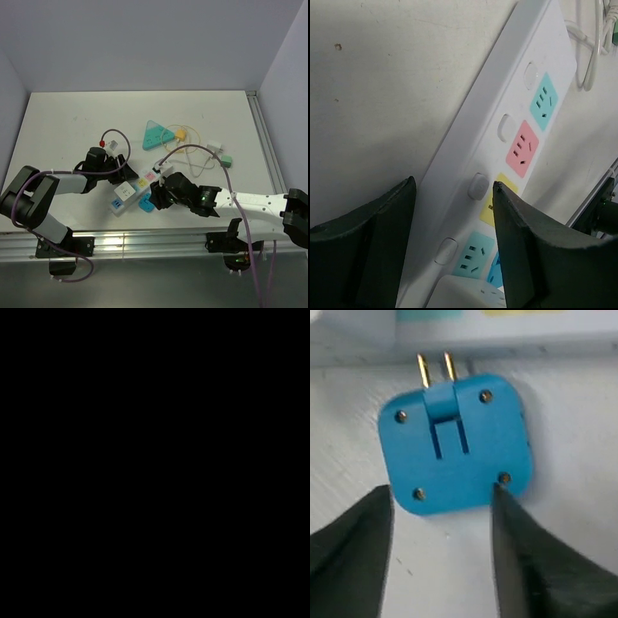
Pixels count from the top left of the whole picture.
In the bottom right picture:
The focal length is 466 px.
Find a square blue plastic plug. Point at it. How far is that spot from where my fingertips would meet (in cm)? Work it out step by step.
Where the fingertips would meet: at (439, 498), depth ~ 14.9 cm
Square blue plastic plug: at (455, 443), depth ~ 20.1 cm
Ahead = object depth - fingertip depth = 20.1 - 14.9 = 5.2 cm
Right of the fingertips ~ 0.5 cm
Down from the fingertips ~ -1.7 cm
Distance = sqrt(ahead**2 + right**2 + down**2) = sqrt(5.2**2 + 0.5**2 + (-1.7)**2) = 5.5 cm
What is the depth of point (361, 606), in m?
0.102
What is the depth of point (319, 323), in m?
0.147
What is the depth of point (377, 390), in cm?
23.3
